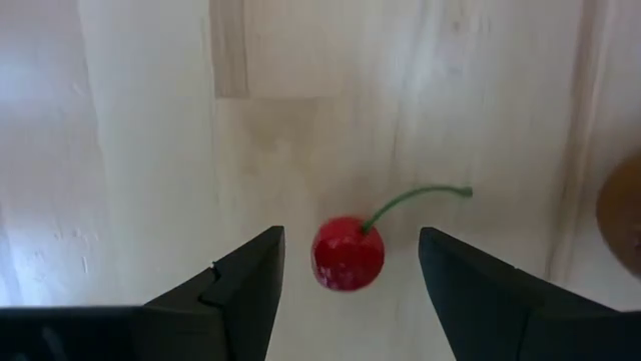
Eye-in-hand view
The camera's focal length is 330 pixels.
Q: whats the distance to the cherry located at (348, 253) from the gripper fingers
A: 1.4 cm
